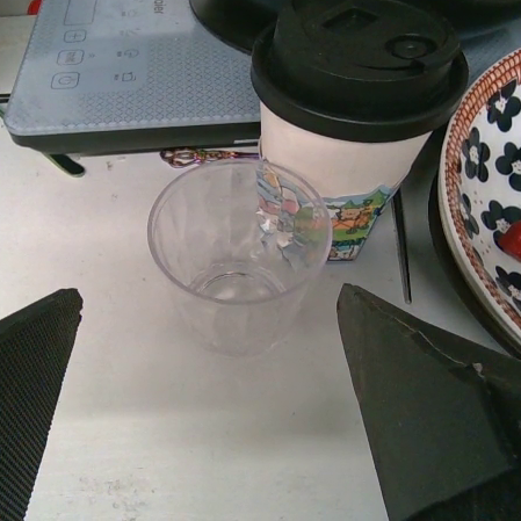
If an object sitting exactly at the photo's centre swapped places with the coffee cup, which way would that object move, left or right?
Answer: right
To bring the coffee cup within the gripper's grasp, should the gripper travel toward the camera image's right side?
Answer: yes
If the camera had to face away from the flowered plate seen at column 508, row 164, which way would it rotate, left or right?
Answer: left
